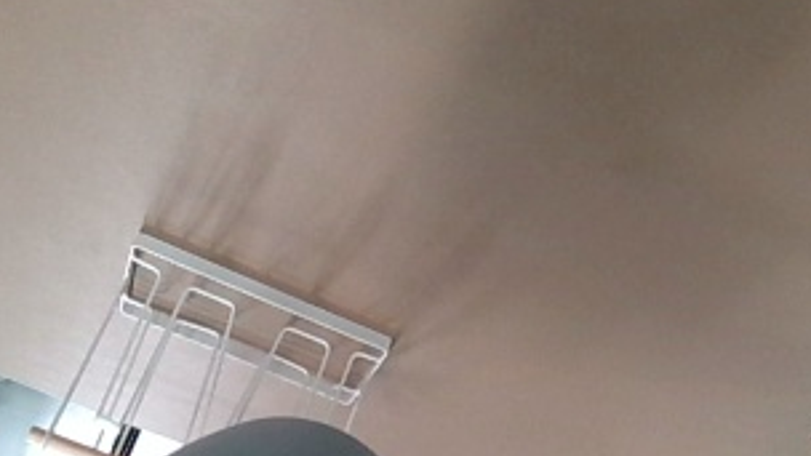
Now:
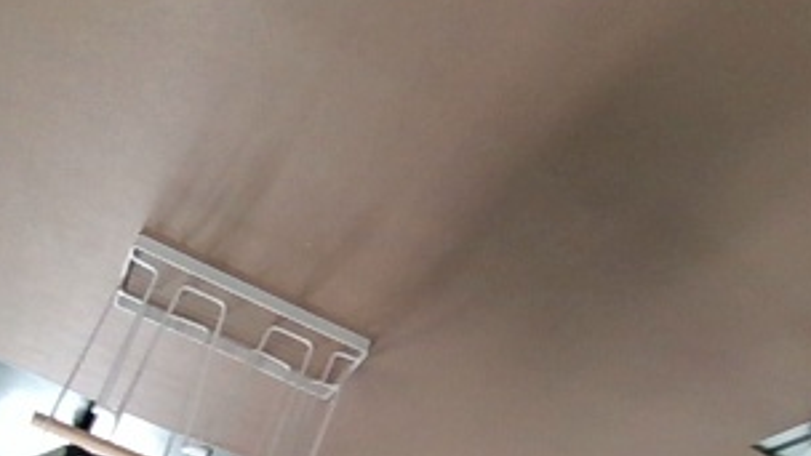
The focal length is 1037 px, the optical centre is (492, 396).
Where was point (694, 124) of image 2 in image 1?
[738, 63]
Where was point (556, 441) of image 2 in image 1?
[597, 441]
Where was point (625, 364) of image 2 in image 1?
[669, 351]
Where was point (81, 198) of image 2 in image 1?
[76, 196]
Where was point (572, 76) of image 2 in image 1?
[596, 15]
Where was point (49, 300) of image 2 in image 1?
[55, 311]
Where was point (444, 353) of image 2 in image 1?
[471, 348]
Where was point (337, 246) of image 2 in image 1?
[349, 234]
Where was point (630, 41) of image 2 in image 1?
out of view
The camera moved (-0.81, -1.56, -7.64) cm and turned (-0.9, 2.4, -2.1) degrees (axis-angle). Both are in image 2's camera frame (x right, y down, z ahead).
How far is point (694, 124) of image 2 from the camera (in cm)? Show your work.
In image 1: (738, 63)
Lens distortion: small
Corrected for the turn = (738, 63) rotated by (0.9, -2.4, 2.1) degrees = (706, 57)
Disparity in y = 57 - 124 = -67 px
Pixels from centre = 57 - 396 = -339 px
Depth = (focal length * move down - pixels from centre * move ahead) / disparity = (1037 * (-1.56) - (-339) * (-7.64)) / (-67) = (-1617.72 - 2589.96) / (-67) = -4207.68 / (-67) = 62.8 cm
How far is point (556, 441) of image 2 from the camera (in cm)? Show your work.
In image 1: (597, 441)
Lens distortion: small
Corrected for the turn = (597, 441) rotated by (0.9, -2.4, 2.1) degrees = (552, 428)
Disparity in y = 428 - 441 = -13 px
Pixels from centre = 428 - 396 = 32 px
Depth = (focal length * move down - pixels from centre * move ahead) / disparity = (1037 * (-1.56) - 32 * (-7.64)) / (-13) = (-1617.72 - (-244.48)) / (-13) = -1373.24 / (-13) = 105.6 cm
